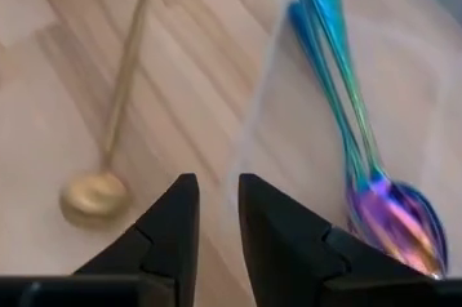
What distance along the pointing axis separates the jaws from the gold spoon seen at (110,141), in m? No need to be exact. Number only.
0.14
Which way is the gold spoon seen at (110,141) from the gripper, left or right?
left
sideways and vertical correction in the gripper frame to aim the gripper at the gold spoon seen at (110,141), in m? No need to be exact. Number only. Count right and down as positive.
[-0.06, 0.05]
